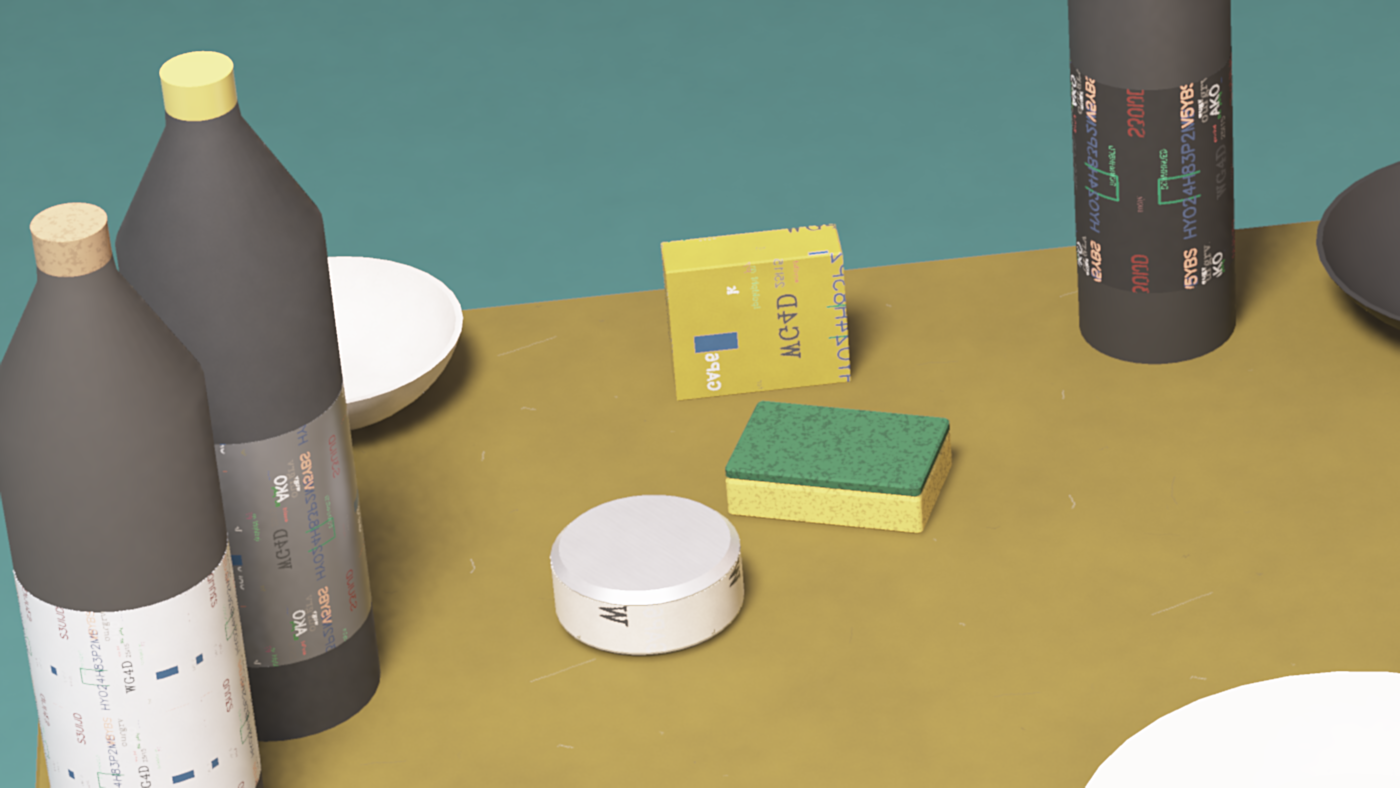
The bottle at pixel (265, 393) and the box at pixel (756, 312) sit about 0.35 meters from each other.
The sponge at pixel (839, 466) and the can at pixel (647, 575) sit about 0.13 meters from each other.
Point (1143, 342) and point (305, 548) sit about 0.47 meters from each other.
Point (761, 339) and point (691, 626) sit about 0.22 meters from each other.
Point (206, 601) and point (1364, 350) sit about 0.65 meters from each other.
